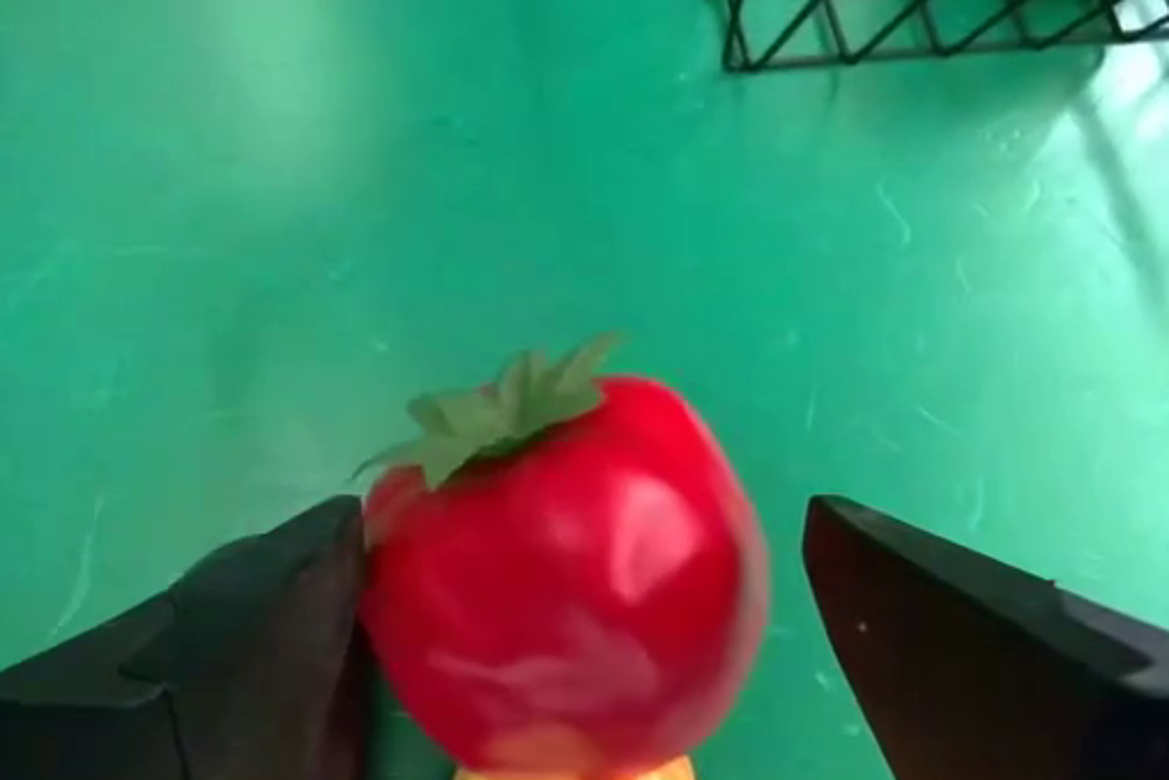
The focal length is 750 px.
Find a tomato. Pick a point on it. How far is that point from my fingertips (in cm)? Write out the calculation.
Where the fingertips would meet: at (607, 537), depth ≈ 10.9 cm
Tomato: at (564, 599), depth ≈ 9.8 cm
Ahead = object depth − fingertip depth = 9.8 − 10.9 = -1.1 cm
Right of the fingertips ≈ -0.7 cm
Down from the fingertips ≈ 0.6 cm
Straight-line distance = √(ahead² + right² + down²) = √((-1.1)² + (-0.7)² + 0.6²) = 1.4 cm
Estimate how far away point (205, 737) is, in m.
0.064
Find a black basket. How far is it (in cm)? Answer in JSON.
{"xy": [783, 33], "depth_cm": 20.9}
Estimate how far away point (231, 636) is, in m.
0.067
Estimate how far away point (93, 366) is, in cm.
16.9
